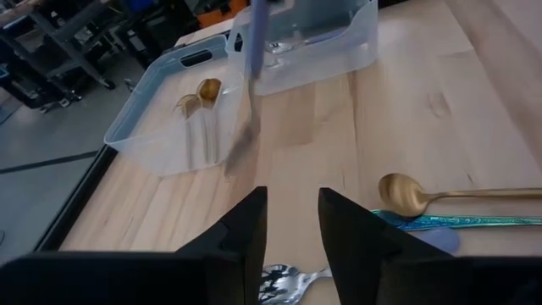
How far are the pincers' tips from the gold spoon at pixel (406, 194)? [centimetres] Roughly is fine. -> 14 centimetres
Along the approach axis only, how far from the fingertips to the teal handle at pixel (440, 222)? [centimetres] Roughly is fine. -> 8 centimetres
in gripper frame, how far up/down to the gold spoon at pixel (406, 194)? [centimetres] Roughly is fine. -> down 5 centimetres
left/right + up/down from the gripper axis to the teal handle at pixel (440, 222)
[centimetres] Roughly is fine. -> right 12 centimetres and down 6 centimetres
